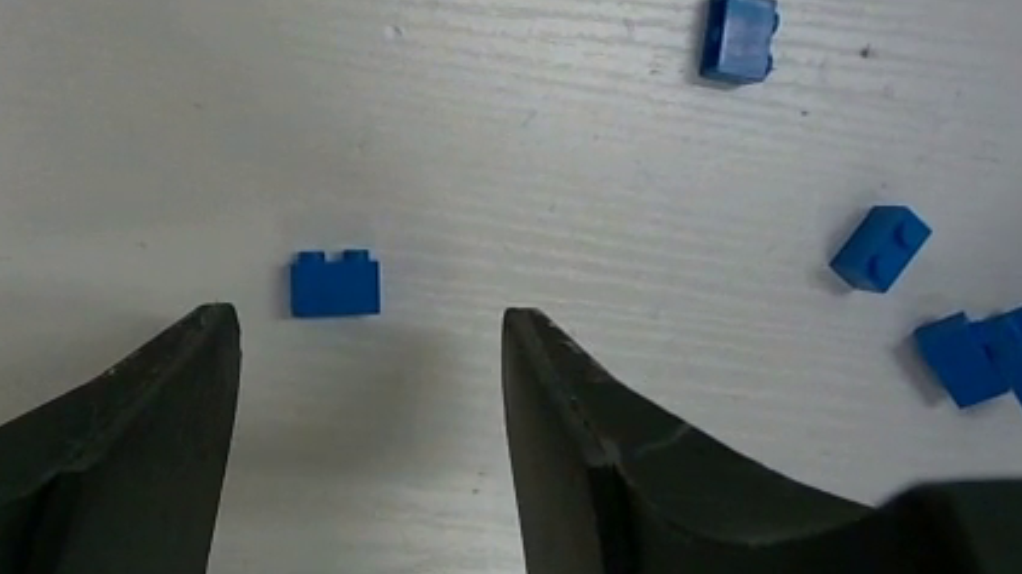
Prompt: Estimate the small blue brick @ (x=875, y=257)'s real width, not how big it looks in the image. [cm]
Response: 1 cm

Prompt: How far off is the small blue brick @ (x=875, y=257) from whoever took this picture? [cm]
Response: 18 cm

